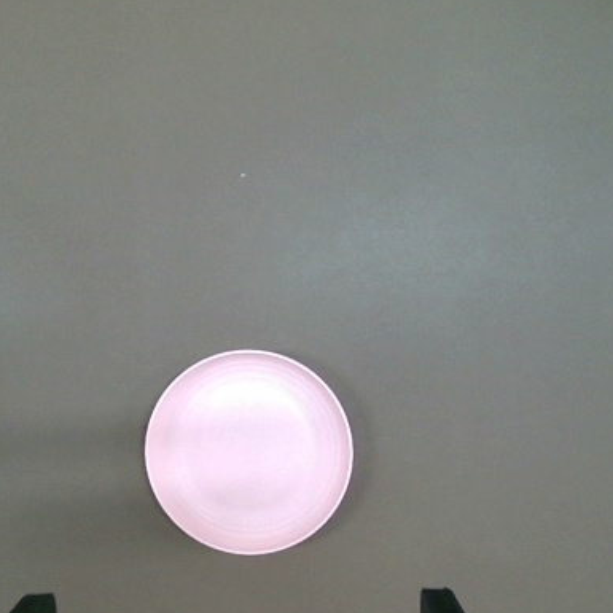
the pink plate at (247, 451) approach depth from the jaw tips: 17 inches
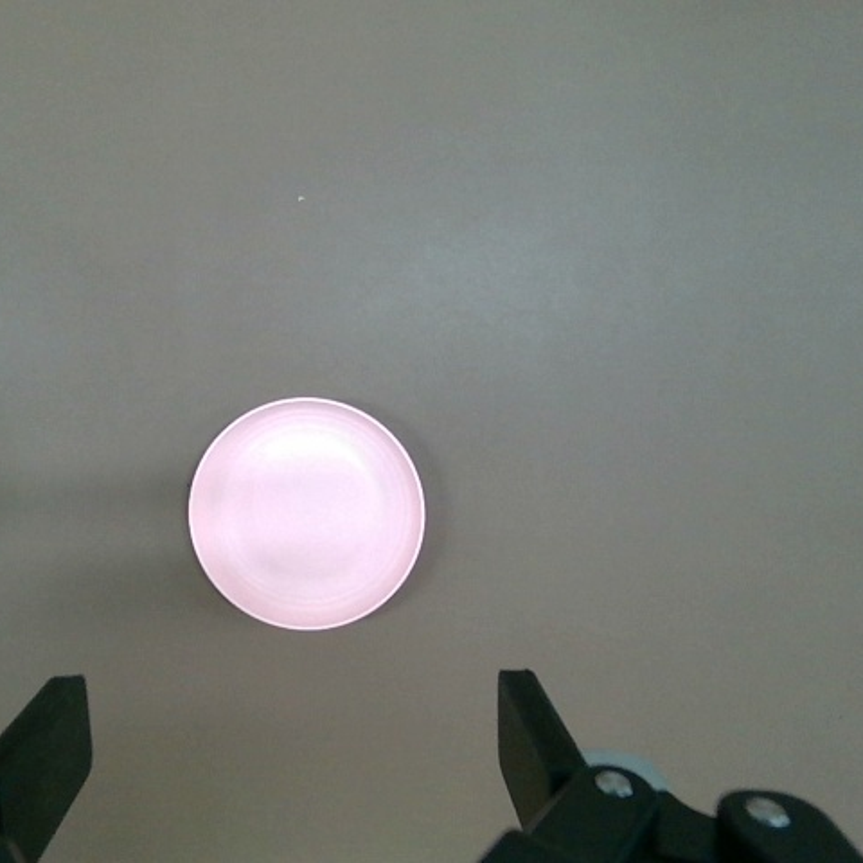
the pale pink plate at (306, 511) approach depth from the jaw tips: 17 inches
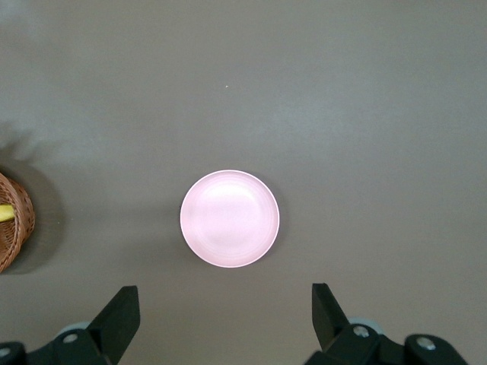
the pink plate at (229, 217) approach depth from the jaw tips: 17 inches
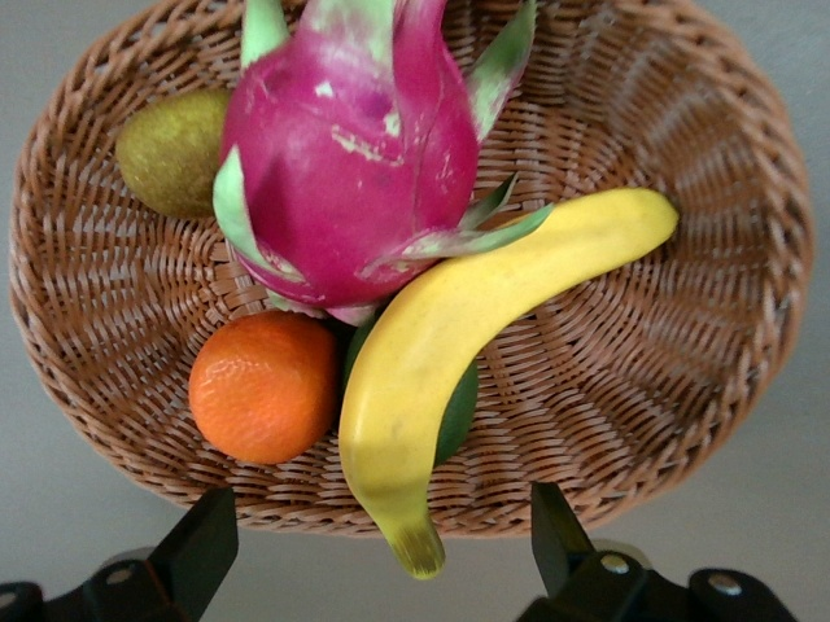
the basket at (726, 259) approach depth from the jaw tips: 2 inches
